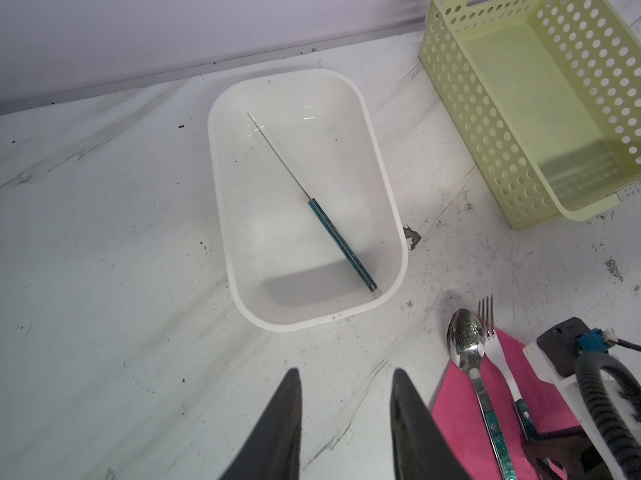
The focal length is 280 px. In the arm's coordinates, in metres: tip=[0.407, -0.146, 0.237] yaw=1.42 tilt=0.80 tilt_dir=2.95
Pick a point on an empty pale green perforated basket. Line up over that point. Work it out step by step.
Empty pale green perforated basket: pixel (476, 122)
Spot straight below the gripper: (337, 349)
Gap right in the image ≈ 0.162 m
Gap up in the image ≈ 0.237 m
Image right, in the arm's axes = (cos(yaw), sin(yaw)) = (cos(1.42), sin(1.42)) = (0.150, 0.989)
Image up, in the arm's axes = (-sin(yaw), cos(yaw)) = (-0.989, 0.150)
Move = gap right × image right + gap up × image up = 0.162 × (0.150, 0.989) + 0.237 × (-0.989, 0.150) = (-0.210, 0.196) m
Goal = tip + move = (0.407, -0.146) + (-0.210, 0.196) = (0.197, 0.050) m
Length of the move = √((-0.210)² + 0.196²) = 0.287 m
Already lined up (within 0.02 m)? 0.287 ≥ 0.02, so no
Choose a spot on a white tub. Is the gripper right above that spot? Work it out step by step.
White tub: pixel (219, 196)
Spot straight below the gripper: (337, 349)
Gap right in the image ≈ -0.113 m
Gap up in the image ≈ 0.129 m
Image right, in the arm's axes = (cos(yaw), sin(yaw)) = (cos(1.42), sin(1.42)) = (0.150, 0.989)
Image up, in the arm's axes = (-sin(yaw), cos(yaw)) = (-0.989, 0.150)
Move = gap right × image right + gap up × image up = -0.113 × (0.150, 0.989) + 0.129 × (-0.989, 0.150) = (-0.145, -0.092) m
Goal = tip + move = (0.407, -0.146) + (-0.145, -0.092) = (0.262, -0.238) m
Length of the move = √((-0.145)² + (-0.092)²) = 0.172 m
Lined up (within 0.02 m)? 0.172 ≥ 0.02, so no
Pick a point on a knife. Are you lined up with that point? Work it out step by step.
Knife: pixel (320, 209)
Spot straight below the gripper: (337, 349)
Gap right in the image ≈ -0.021 m
Gap up in the image ≈ 0.138 m
Image right, in the arm's axes = (cos(yaw), sin(yaw)) = (cos(1.42), sin(1.42)) = (0.150, 0.989)
Image up, in the arm's axes = (-sin(yaw), cos(yaw)) = (-0.989, 0.150)
Move = gap right × image right + gap up × image up = -0.021 × (0.150, 0.989) + 0.138 × (-0.989, 0.150) = (-0.140, 0.000) m
Goal = tip + move = (0.407, -0.146) + (-0.140, 0.000) = (0.267, -0.146) m
Length of the move = √((-0.140)² + 0.000²) = 0.140 m
Lined up (within 0.02 m)? 0.140 ≥ 0.02, so no
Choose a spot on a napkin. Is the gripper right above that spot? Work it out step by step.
Napkin: pixel (459, 412)
Spot straight below the gripper: (337, 349)
Gap right in the image ≈ 0.125 m
Gap up in the image ≈ -0.056 m
Image right, in the arm's axes = (cos(yaw), sin(yaw)) = (cos(1.42), sin(1.42)) = (0.150, 0.989)
Image up, in the arm's axes = (-sin(yaw), cos(yaw)) = (-0.989, 0.150)
Move = gap right × image right + gap up × image up = 0.125 × (0.150, 0.989) + (-0.056) × (-0.989, 0.150) = (0.074, 0.115) m
Goal = tip + move = (0.407, -0.146) + (0.074, 0.115) = (0.481, -0.031) m
Length of the move = √(0.074² + 0.115²) = 0.137 m
Lined up (within 0.02 m)? 0.137 ≥ 0.02, so no
